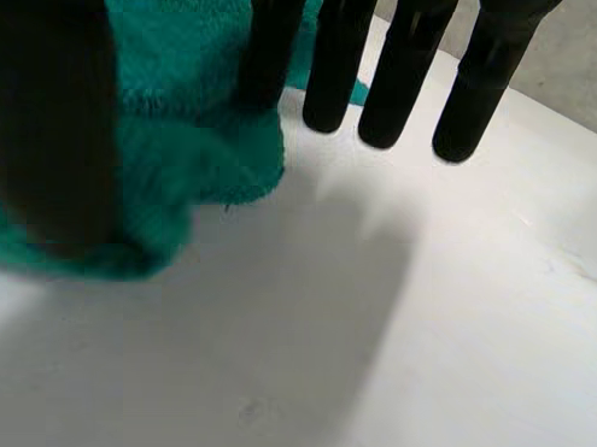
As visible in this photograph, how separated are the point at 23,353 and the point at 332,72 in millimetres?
110

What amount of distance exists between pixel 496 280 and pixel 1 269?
0.18m

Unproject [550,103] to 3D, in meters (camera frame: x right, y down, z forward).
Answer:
(0.289, -0.139, 0.558)

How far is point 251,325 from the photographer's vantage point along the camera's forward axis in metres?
0.13

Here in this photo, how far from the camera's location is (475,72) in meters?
0.13

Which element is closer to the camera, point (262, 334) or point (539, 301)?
point (262, 334)

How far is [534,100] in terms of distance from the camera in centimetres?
55.9

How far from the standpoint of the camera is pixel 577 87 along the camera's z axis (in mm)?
542

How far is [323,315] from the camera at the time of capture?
0.468ft

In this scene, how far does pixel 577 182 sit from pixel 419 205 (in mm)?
198

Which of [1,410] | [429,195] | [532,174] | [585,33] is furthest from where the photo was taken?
[585,33]

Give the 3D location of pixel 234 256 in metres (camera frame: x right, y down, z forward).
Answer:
(-0.020, 0.010, 0.146)

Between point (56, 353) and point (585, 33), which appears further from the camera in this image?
point (585, 33)

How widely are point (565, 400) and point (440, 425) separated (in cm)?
5.7

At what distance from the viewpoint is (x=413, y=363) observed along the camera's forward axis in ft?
0.47

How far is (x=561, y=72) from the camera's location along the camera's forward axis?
0.54m

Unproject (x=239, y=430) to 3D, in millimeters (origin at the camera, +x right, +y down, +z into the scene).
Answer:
(-13, 46, 104)

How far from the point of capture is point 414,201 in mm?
224

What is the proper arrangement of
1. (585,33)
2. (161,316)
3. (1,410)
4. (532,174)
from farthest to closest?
1. (585,33)
2. (532,174)
3. (161,316)
4. (1,410)

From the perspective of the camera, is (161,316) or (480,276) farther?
(480,276)

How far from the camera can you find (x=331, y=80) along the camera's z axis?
5.71 inches

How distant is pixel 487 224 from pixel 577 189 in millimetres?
148

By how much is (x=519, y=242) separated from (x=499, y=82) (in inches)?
5.04
